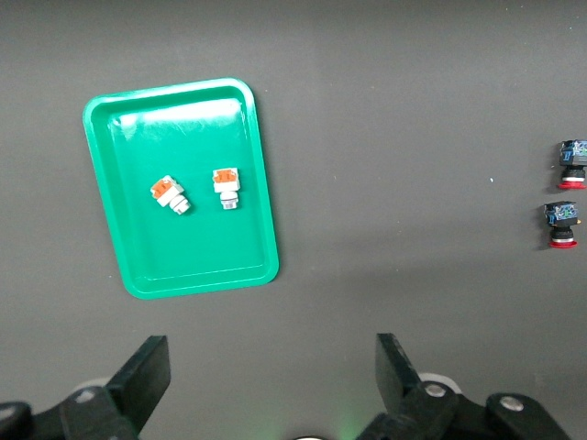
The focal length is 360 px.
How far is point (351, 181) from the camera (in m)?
0.59
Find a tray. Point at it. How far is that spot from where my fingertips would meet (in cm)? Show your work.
Where the fingertips would meet: pixel (273, 358), depth ≈ 16.4 cm
Tray: pixel (184, 132), depth ≈ 56.9 cm
Ahead = object depth - fingertip depth = 56.9 - 16.4 = 40.5 cm
Right of the fingertips ≈ -16.9 cm
Down from the fingertips ≈ -20.9 cm
Distance = √(ahead² + right² + down²) = √(40.5² + (-16.9)² + (-20.9)²) = 48.6 cm
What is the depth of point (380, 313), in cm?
64.0
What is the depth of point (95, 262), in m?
0.61
